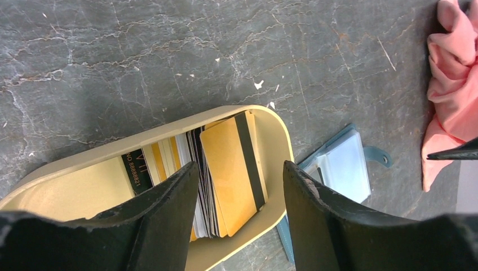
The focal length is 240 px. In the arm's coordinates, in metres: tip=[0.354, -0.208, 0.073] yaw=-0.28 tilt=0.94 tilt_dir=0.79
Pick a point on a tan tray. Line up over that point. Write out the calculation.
Tan tray: pixel (60, 192)
Spot straight below the gripper: (218, 159)
Offset right in the picture: about -0.093 m
Offset up in the picture: about -0.014 m
Picture right, in the arm's axes = (cos(yaw), sin(yaw)) = (cos(-0.28), sin(-0.28)) = (0.961, -0.276)
Picture up, in the arm's axes = (-sin(yaw), cos(yaw)) = (0.276, 0.961)
Move = offset right * picture right + offset up * picture up = -0.093 * (0.961, -0.276) + (-0.014) * (0.276, 0.961) = (-0.093, 0.012) m
Goal = tip + move = (0.354, -0.208) + (-0.093, 0.012) = (0.261, -0.196) m
Length of the move = sqrt((-0.093)^2 + 0.012^2) = 0.094 m
Lined up before the move (within 0.02 m)? 0.094 >= 0.02, so no
